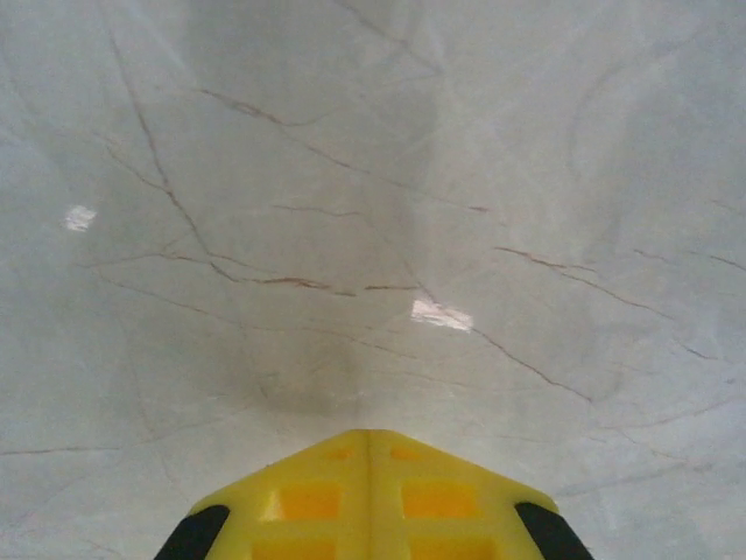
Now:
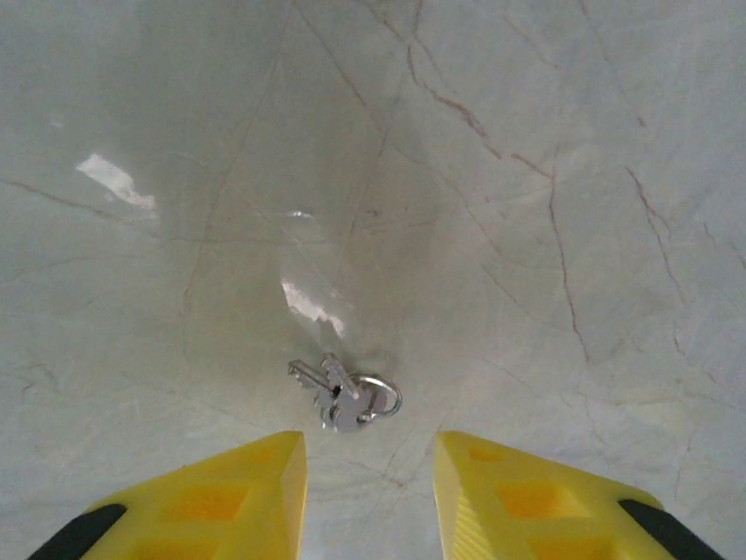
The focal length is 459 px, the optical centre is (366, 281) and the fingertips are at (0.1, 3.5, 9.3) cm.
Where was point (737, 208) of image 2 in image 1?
[668, 221]
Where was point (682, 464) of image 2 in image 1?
out of view
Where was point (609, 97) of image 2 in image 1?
[427, 209]
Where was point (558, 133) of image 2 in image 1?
[398, 254]
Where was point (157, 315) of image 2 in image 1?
[157, 492]
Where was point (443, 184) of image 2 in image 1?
[315, 334]
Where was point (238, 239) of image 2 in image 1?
[178, 429]
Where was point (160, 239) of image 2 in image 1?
[123, 449]
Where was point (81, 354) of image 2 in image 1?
[122, 532]
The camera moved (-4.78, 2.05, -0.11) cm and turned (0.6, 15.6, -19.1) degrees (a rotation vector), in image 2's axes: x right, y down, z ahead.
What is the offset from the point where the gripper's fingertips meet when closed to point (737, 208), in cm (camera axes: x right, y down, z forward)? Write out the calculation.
Match in image 1: (668, 221)
Lens distortion: small
Corrected for the turn = (668, 221) rotated by (-0.6, -15.6, 19.1) degrees = (516, 303)
Disparity in x = 516 - 737 = -221 px
Pixels from centre = 516 - 366 = 150 px
Depth = (focal length * move right - pixels from centre * move ahead) / disparity = (459 * (-4.78) - 150 * (-0.11)) / (-221) = (-2194.02 - (-16.5)) / (-221) = -2177.52 / (-221) = 9.9 cm
Right of the camera = (x - centre x) * depth / focal length = (737 - 366) * 9.9 / 459 = 8.0 cm
Down from the camera = (y - centre y) * depth / focal length = (208 - 281) * 9.9 / 459 = -1.6 cm
From the fingertips = (right, down, depth) - fingertips = (8.0, -1.6, 9.9) - (0.1, 3.5, 9.3) = (7.9, -5.1, 0.6) cm
Would the fingertips close on that exact spot? no
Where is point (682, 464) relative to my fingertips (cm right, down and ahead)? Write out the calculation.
Match in image 1: out of view, so can't triangulate
Depth: about 17.3 cm
Right of the camera: about 12.1 cm
Down from the camera: about 7.0 cm
From the fingertips = (right, down, depth) - fingertips = (12.1, 7.0, 17.3) - (0.1, 3.5, 9.3) = (12.0, 3.5, 8.0) cm
Would the fingertips close on that exact spot? no
